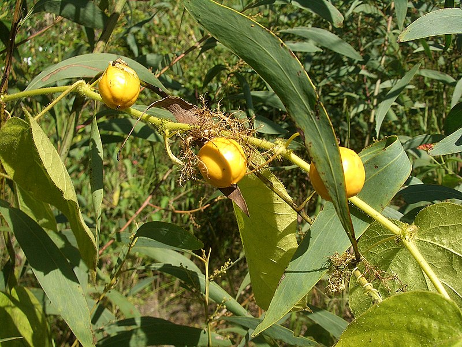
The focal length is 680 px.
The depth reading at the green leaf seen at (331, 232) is 0.331 m.
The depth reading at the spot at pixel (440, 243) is 0.330 m.
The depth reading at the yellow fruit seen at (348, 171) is 0.294 m.
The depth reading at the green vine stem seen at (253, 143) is 0.332 m.
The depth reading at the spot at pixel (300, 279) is 0.317 m.
